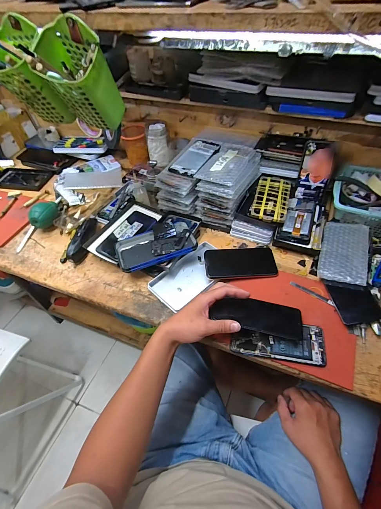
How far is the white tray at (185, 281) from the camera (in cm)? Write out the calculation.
Edges: (153, 295), (215, 247)
Actual size ≈ 17.4 cm
Apparent size = √((215 − 153)² + (295 − 247)²) = 78 px
Focal length ≈ 250 px
Depth = focal length × actual size / apparent size = 250 × 17.4 / 78 = 55.8 cm
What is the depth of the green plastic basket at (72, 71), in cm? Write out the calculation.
Edges: (61, 14), (106, 129)
Actual size ≈ 20.9 cm
Apparent size = √((106 − 61)² + (129 − 14)²) = 123 px
Depth = focal length × actual size / apparent size = 250 × 20.9 / 123 = 42.5 cm
